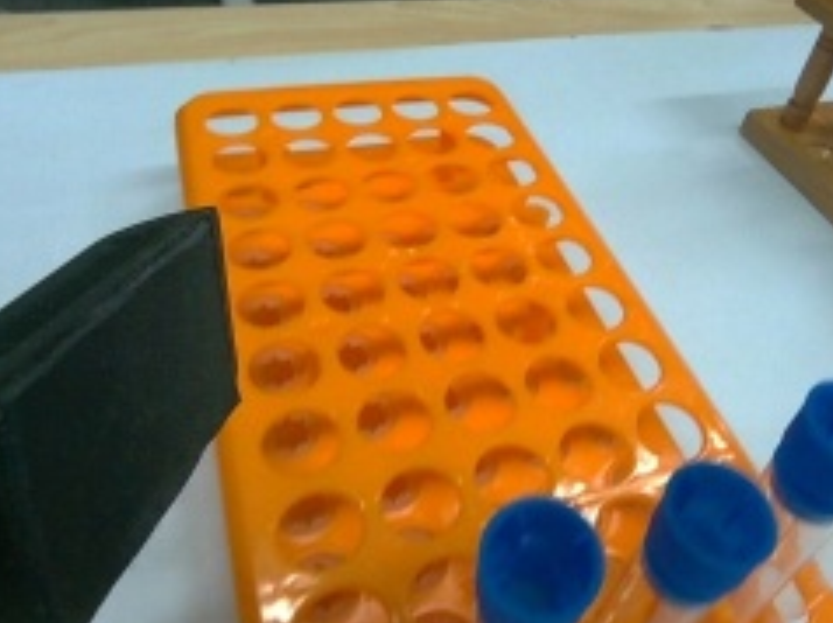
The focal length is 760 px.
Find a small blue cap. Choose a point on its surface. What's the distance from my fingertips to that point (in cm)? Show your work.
Where the fingertips would meet: pixel (593, 261), depth ~ 11.4 cm
Small blue cap: pixel (540, 551), depth ~ 9.8 cm
Ahead = object depth - fingertip depth = 9.8 - 11.4 = -1.6 cm
Right of the fingertips ~ -0.8 cm
Down from the fingertips ~ 3.6 cm
Distance = sqrt(ahead**2 + right**2 + down**2) = sqrt((-1.6)**2 + (-0.8)**2 + 3.6**2) = 4.0 cm
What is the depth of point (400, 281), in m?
0.223
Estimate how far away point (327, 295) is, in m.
0.217
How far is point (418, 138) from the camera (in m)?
0.285
